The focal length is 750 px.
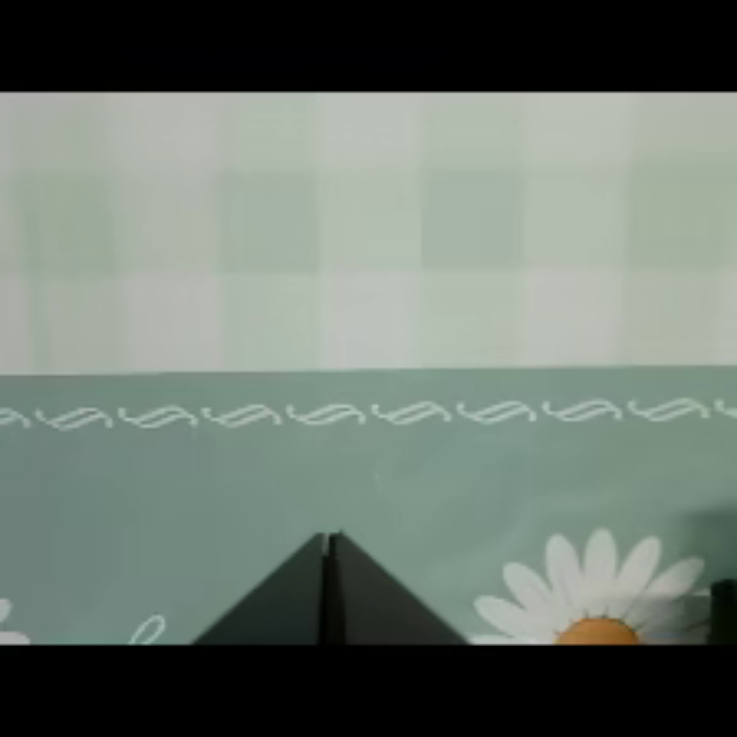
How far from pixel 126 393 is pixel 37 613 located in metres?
0.117

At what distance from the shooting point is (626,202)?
0.305 meters

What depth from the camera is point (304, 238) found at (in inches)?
12.28

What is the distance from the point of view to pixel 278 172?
306mm

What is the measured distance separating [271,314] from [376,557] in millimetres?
121

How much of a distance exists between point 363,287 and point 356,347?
2.5cm

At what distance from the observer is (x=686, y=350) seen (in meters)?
0.321

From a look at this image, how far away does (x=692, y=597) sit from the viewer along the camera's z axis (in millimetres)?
348

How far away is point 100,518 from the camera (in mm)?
344

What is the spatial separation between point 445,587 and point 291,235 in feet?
0.570

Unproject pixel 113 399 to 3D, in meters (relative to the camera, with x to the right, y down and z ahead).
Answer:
(-0.090, -0.004, 0.330)

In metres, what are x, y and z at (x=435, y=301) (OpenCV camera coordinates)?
(0.049, -0.046, 0.317)

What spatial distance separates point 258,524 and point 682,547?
193mm

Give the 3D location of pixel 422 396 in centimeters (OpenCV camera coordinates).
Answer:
(4.5, -0.6, 32.8)

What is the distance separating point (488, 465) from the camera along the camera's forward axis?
0.335 meters

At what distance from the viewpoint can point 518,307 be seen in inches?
12.49

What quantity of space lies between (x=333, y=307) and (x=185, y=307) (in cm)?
6.3

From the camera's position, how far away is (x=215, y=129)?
302 mm
